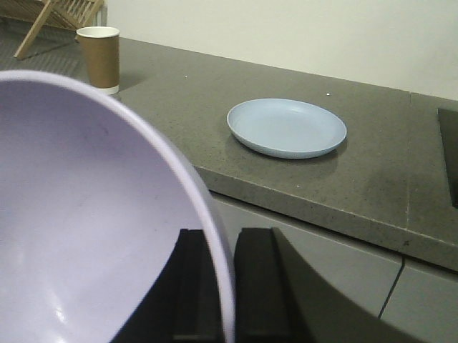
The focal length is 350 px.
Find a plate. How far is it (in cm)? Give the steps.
Location: (279, 128)
Edges: (227, 121), (345, 136)
Size in the image = sqrt((345 - 227)^2 + (136 - 121)^2) = 119 px
Actual size: about 21.7 cm
Distance = focal length * actual size / size in the image = 350 * 21.7 / 119 = 63.8 cm
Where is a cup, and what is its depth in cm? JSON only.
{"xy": [99, 41], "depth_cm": 73.3}
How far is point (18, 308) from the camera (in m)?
0.15
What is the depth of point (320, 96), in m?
0.88
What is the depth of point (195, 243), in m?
0.10
